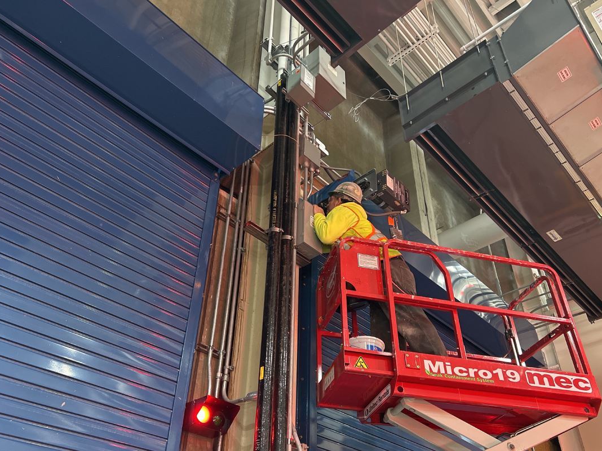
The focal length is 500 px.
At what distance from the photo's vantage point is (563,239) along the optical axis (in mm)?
8062

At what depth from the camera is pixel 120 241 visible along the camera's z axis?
4.59 metres

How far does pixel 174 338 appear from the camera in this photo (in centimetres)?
459

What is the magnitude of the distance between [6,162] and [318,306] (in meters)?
3.42

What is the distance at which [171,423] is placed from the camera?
4.24 m

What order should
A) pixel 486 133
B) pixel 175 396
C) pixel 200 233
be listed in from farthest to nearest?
pixel 486 133
pixel 200 233
pixel 175 396

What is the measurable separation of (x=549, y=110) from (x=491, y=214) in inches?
79.2

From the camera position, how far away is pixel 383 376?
421 centimetres

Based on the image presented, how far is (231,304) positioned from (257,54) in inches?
178

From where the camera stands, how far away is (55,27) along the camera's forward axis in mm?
4490

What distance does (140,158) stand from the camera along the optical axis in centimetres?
517

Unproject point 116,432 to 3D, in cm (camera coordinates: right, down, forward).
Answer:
(-142, 160, 386)

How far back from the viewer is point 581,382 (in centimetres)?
446

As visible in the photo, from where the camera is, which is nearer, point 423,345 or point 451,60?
point 423,345

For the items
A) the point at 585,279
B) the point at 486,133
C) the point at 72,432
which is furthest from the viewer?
the point at 585,279

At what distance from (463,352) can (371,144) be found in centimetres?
801

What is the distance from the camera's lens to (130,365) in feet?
13.7

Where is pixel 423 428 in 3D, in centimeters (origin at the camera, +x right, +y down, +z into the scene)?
(111, 186, 454)

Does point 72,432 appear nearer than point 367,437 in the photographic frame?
Yes

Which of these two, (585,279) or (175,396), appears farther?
(585,279)

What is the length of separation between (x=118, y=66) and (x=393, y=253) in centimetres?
335

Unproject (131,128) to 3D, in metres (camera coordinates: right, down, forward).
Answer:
(-1.77, -1.01, 5.21)

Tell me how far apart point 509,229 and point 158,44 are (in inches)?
236
